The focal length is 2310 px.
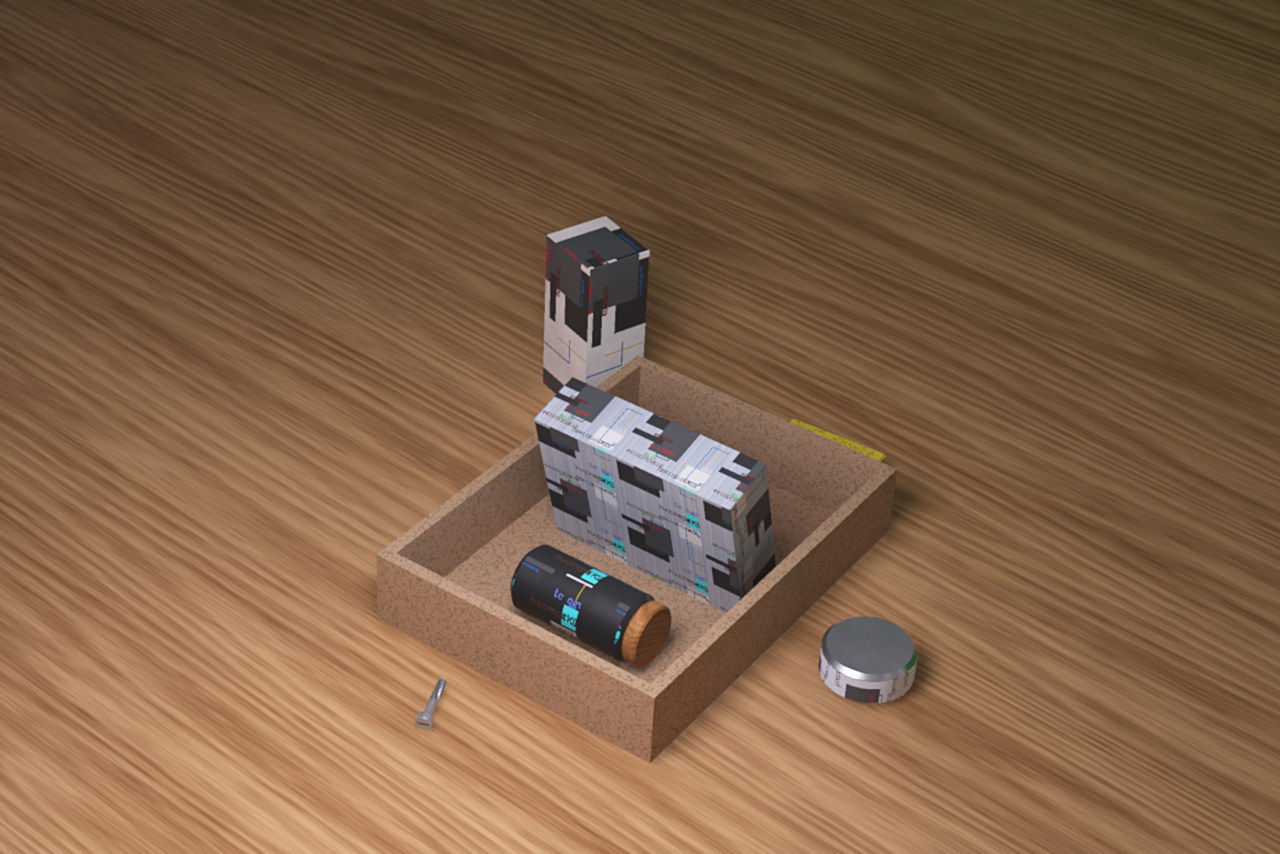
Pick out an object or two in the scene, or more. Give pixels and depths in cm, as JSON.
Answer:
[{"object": "bolt", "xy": [426, 715], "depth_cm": 196.8}, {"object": "can", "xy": [867, 660], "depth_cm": 202.0}]

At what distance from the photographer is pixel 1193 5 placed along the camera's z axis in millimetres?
3198

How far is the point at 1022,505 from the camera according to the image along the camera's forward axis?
226.7cm

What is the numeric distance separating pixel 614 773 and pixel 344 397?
0.596 metres

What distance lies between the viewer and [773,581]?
203.9cm

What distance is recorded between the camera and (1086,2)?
10.467 ft

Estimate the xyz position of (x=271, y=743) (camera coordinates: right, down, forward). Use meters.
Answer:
(-0.311, 0.267, 1.954)

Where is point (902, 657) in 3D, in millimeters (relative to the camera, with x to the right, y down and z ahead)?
(230, 202, 2026)

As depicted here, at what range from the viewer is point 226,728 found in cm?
196.6

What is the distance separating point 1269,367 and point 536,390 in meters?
0.789

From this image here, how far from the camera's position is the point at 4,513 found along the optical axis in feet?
7.167

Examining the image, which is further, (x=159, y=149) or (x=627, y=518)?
(x=159, y=149)

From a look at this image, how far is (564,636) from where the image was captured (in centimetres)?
207.6

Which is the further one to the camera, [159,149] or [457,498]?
[159,149]

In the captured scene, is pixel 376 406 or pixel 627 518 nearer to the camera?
pixel 627 518

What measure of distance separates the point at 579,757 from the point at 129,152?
1.133 meters

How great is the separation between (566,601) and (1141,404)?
72.2 centimetres

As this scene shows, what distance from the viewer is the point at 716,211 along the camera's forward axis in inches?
106.00
